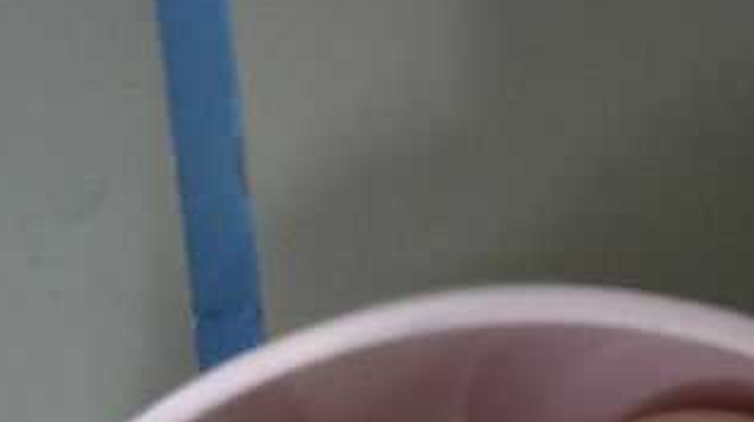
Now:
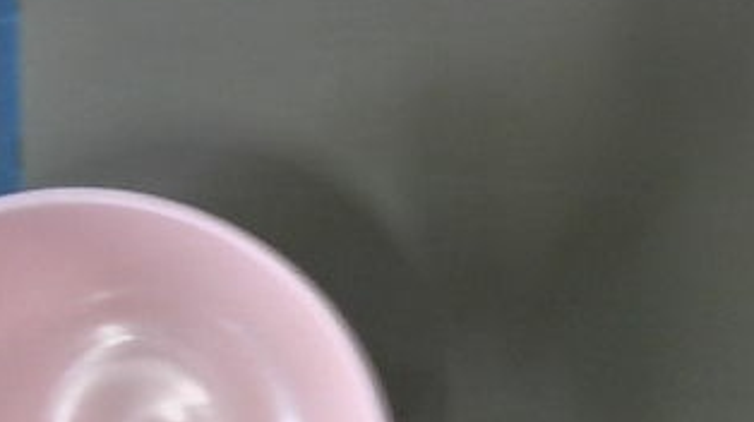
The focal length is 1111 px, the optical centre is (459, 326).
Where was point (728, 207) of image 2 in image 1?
out of view
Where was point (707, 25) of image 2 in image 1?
out of view
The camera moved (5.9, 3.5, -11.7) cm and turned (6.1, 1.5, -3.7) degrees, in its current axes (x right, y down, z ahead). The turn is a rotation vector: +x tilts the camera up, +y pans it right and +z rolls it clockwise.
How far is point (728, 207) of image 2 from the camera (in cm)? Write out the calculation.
Match in image 1: out of view, so can't triangulate
Depth by eye ≈ 28.6 cm
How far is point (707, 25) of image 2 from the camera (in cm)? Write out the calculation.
Match in image 1: out of view, so can't triangulate
Depth by eye ≈ 27.9 cm
